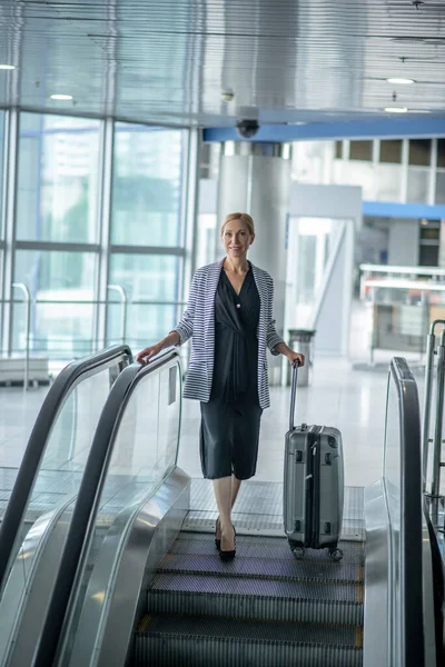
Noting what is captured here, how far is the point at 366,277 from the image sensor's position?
1425 inches

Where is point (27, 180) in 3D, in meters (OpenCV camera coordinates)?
(-2.53, -1.98, 13.59)

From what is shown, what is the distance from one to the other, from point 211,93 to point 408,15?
4600mm

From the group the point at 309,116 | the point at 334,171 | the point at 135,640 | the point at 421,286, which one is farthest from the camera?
the point at 334,171

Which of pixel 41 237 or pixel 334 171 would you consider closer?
pixel 41 237

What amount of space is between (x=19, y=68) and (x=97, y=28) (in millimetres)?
2613

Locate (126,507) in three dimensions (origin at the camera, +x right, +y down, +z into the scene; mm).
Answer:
(-494, 894, 5395)

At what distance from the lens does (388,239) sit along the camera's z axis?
45.8 m

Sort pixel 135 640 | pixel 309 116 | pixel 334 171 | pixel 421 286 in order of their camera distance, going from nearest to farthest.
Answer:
pixel 135 640 < pixel 309 116 < pixel 421 286 < pixel 334 171

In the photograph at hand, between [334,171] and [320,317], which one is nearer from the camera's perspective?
[320,317]

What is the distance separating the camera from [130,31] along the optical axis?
7.52 meters

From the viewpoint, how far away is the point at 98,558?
5016 mm

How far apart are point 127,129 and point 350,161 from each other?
2113cm

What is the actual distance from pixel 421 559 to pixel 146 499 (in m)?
2.07

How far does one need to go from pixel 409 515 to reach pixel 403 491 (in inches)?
4.2

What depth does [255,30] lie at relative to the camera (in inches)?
286

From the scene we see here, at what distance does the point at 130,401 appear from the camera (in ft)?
16.9

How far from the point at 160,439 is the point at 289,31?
9.94ft

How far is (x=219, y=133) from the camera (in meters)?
14.4

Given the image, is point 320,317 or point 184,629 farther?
point 320,317

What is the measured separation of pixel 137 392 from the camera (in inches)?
210

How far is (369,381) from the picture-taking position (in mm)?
14977

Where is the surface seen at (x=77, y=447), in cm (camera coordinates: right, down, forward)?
(-82, 64, 593)
